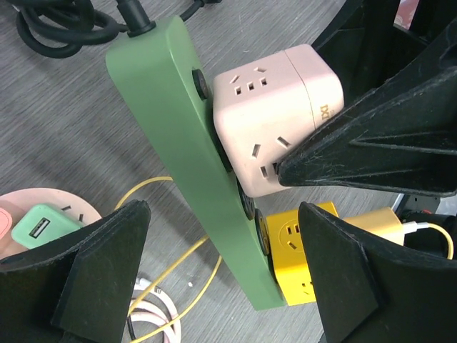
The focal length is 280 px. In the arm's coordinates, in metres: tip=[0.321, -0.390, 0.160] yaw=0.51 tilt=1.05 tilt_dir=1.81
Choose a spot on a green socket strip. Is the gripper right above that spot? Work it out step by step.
Green socket strip: pixel (154, 67)
Spot straight below the gripper: (212, 207)
Gap right in the image ≈ -0.043 m
Gap up in the image ≈ 0.056 m
Image right, in the arm's axes = (cos(yaw), sin(yaw)) = (cos(0.51), sin(0.51)) = (0.873, 0.488)
Image up, in the arm's axes = (-sin(yaw), cos(yaw)) = (-0.488, 0.873)
Move = gap right * image right + gap up * image up = -0.043 * (0.873, 0.488) + 0.056 * (-0.488, 0.873) = (-0.065, 0.028) m
Target = tip + move = (0.321, -0.390) + (-0.065, 0.028) = (0.256, -0.362) m
Distance to move = sqrt((-0.065)^2 + 0.028^2) = 0.071 m
Lined up (within 0.02 m)? 0.071 >= 0.02, so no
